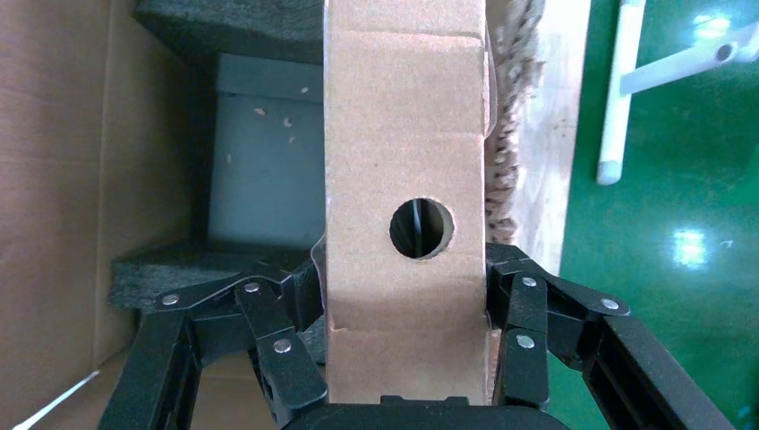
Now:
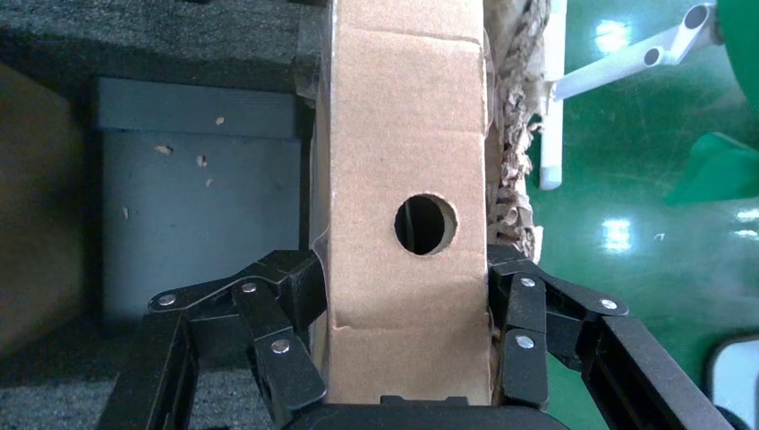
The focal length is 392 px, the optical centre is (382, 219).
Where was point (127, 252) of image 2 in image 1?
[228, 188]
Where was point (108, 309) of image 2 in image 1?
[211, 228]
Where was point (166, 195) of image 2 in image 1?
[260, 147]
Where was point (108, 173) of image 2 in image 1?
[220, 126]
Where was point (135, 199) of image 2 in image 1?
[237, 148]
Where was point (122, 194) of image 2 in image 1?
[228, 144]
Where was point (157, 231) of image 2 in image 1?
[250, 174]
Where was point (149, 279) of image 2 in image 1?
[242, 212]
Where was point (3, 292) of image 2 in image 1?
[148, 205]
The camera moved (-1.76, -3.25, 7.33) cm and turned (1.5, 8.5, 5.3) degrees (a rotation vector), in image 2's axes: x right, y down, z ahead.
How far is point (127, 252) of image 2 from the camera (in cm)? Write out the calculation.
Match in image 1: (228, 188)
Lens distortion: small
Without the rotation = (228, 188) rotated by (-1.5, -8.5, -5.3) degrees = (155, 215)
Disparity in y = 215 - 252 = -37 px
Pixels from centre = 215 - 219 = -4 px
Depth = (focal length · move down - pixels from centre · move ahead) / disparity = (392 · (-3.25) - (-4) · 7.33) / (-37) = (-1274 - (-29.32)) / (-37) = -1244.68 / (-37) = 33.6 cm
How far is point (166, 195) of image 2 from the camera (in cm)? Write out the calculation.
Match in image 1: (260, 147)
Lens distortion: small
Without the rotation = (260, 147) rotated by (-1.5, -8.5, -5.3) degrees = (187, 168)
Disparity in y = 168 - 195 = -27 px
Pixels from centre = 168 - 219 = -51 px
Depth = (focal length · move down - pixels from centre · move ahead) / disparity = (392 · (-3.25) - (-51) · 7.33) / (-27) = (-1274 - (-373.83)) / (-27) = -900.17 / (-27) = 33.3 cm
